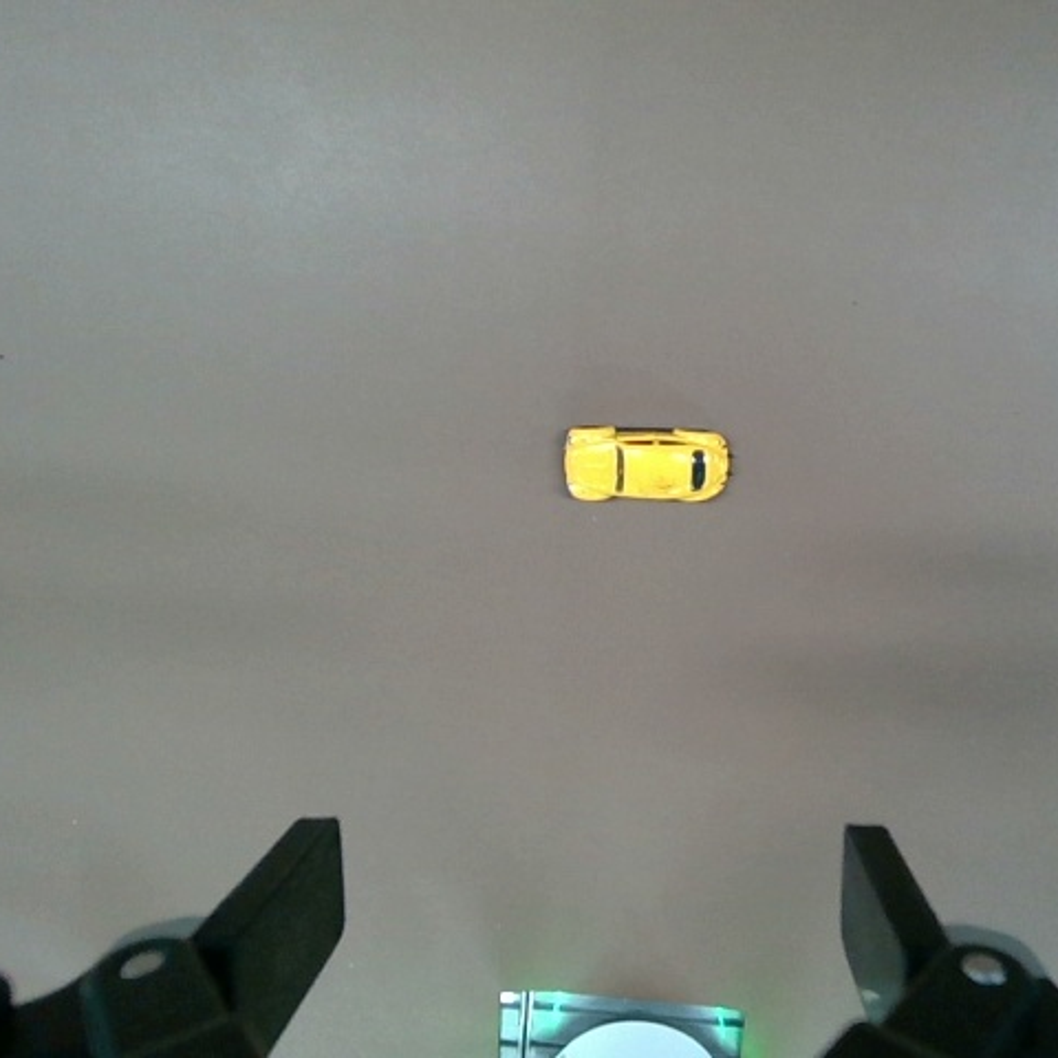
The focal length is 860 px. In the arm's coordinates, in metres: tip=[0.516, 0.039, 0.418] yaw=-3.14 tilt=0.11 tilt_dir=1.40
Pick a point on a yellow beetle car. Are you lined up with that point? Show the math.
Yellow beetle car: at (633, 461)
Where the gripper would land: (644, 488)
Gap right in the picture: about -0.006 m
Gap up in the picture: about 0.017 m
Picture right, in the arm's axes = (cos(yaw), sin(yaw)) = (cos(-3.14), sin(-3.14)) = (-1.000, -0.002)
Picture up, in the arm's axes = (-sin(yaw), cos(yaw)) = (0.002, -1.000)
Move = gap right * picture right + gap up * picture up = -0.006 * (-1.000, -0.002) + 0.017 * (0.002, -1.000) = (0.006, -0.017) m
Target = tip + move = (0.516, 0.039) + (0.006, -0.017) = (0.522, 0.022) m
Length of the move = sqrt(0.006^2 + (-0.017)^2) = 0.018 m
Lined up (within 0.02 m)? 0.018 < 0.02, so yes
